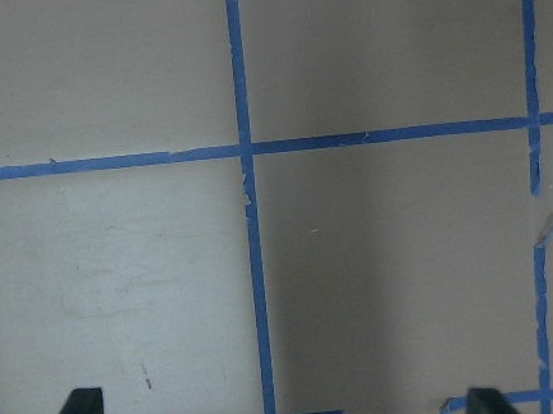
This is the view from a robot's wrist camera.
Tell me the distance between point x=492, y=123 and point x=173, y=77.
Options: 17.5 cm | 26.6 cm
Answer:
26.6 cm
Distance of point x=97, y=256 from camera < 97 cm?
Options: No | Yes
Answer:
Yes
Range to point x=492, y=123?
Options: 203.0 cm | 50.5 cm | 407.0 cm | 101.2 cm
Answer:
50.5 cm
distance camera point x=192, y=178
Options: 49.0 cm | 30.2 cm
Answer:
49.0 cm
what is distance of point x=50, y=360 to the camera
Options: 72.6 cm | 50.1 cm
Answer:
50.1 cm
